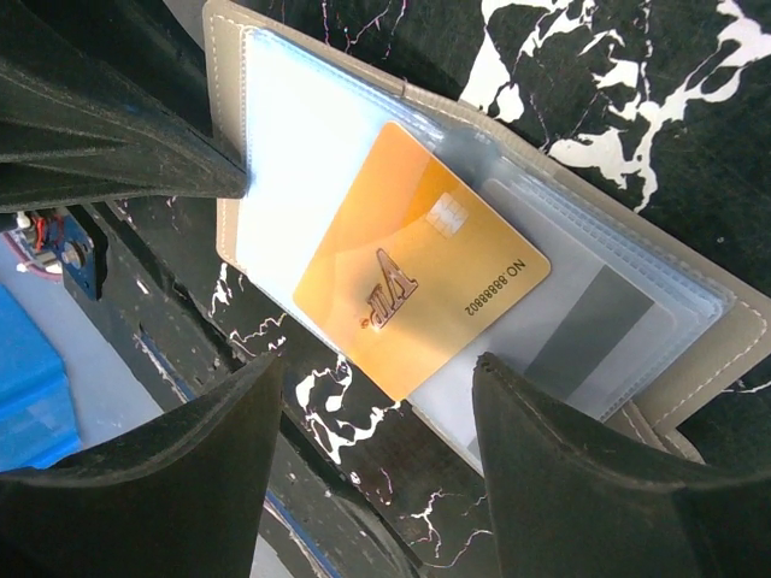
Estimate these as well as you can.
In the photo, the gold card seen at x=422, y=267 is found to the right of the gripper.
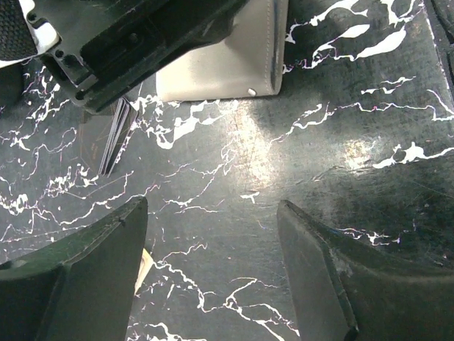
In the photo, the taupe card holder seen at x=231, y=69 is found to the right of the gripper.
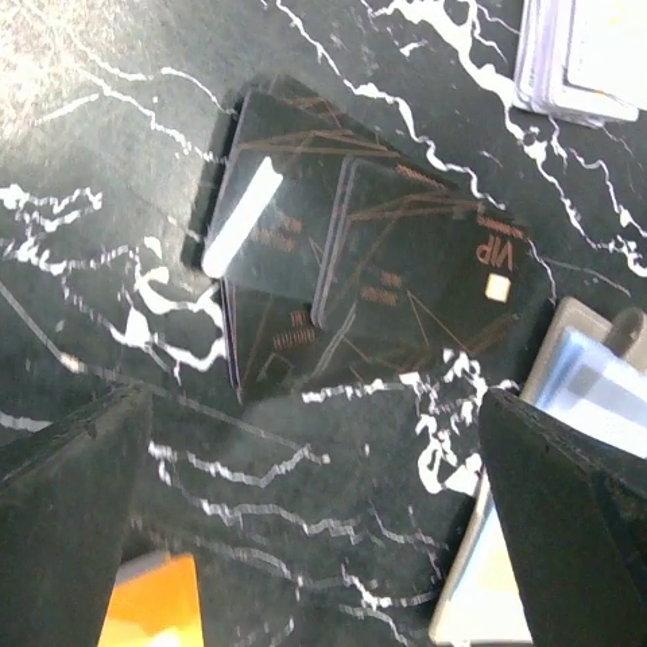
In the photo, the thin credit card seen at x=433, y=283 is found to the right of the gripper.
